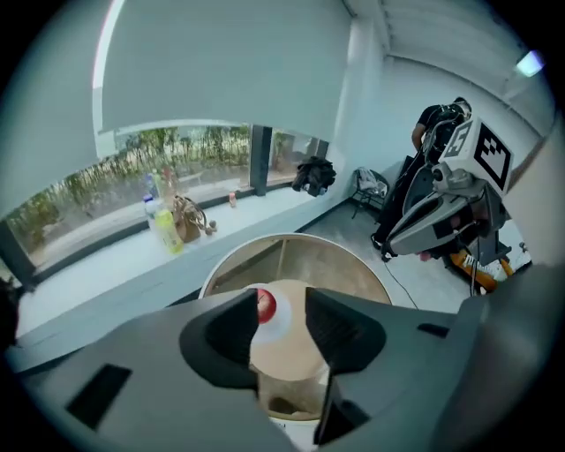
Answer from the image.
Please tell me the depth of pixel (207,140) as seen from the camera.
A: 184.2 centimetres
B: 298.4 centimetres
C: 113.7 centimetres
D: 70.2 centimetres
D
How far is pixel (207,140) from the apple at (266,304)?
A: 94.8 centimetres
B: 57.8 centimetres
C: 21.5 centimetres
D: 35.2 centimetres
A
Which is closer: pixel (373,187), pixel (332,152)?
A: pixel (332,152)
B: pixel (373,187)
A
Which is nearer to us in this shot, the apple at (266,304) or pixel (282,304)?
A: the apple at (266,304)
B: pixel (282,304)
A
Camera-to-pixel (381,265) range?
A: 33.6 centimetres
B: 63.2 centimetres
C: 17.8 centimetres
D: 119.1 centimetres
D
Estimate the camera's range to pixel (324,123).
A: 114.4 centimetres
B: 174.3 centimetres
A
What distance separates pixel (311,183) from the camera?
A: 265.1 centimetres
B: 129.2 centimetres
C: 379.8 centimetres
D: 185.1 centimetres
B
